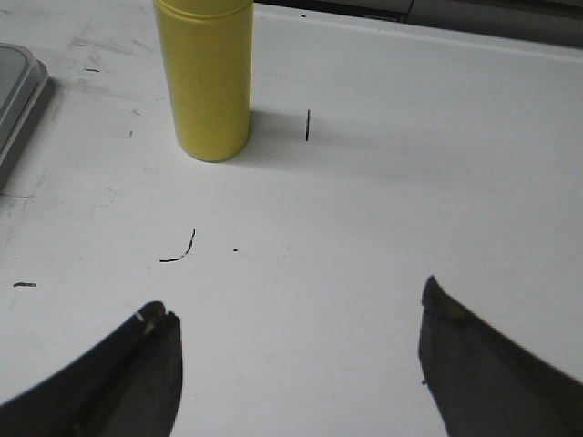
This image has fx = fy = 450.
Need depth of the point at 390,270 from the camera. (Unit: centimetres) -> 36.0 cm
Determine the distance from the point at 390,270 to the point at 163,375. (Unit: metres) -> 0.280 m
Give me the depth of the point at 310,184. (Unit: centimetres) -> 39.3 cm
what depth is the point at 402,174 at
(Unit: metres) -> 0.411 m
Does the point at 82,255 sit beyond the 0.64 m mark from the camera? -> No
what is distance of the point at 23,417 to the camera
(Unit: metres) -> 0.066 m
